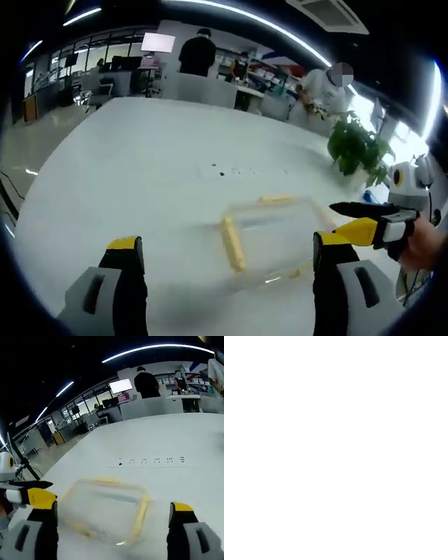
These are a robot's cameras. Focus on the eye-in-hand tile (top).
nearer to lens (the white worktop at [126, 160] / the surface at [324, 111]):
The white worktop at [126, 160].
nearer to lens (the surface at [230, 47] / the surface at [329, 211]):
The surface at [329, 211].
camera range to the surface at [122, 117]:
43cm.
distance the white worktop at [126, 160] to the surface at [301, 181]:
48cm.
